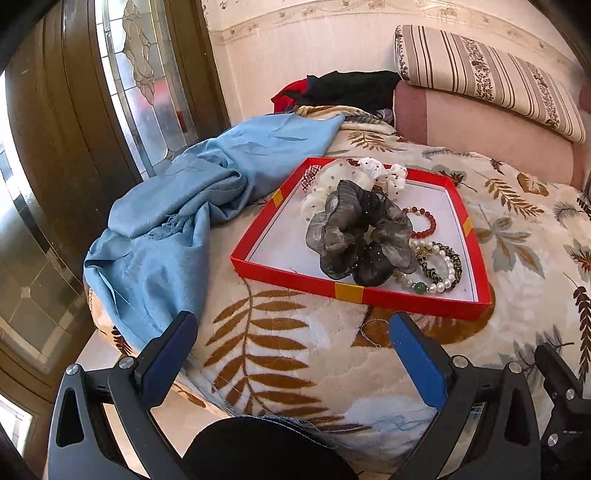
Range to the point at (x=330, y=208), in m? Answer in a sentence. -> Its depth is about 0.183 meters.
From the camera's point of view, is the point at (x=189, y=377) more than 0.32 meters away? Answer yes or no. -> no
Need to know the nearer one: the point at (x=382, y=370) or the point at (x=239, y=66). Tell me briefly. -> the point at (x=382, y=370)
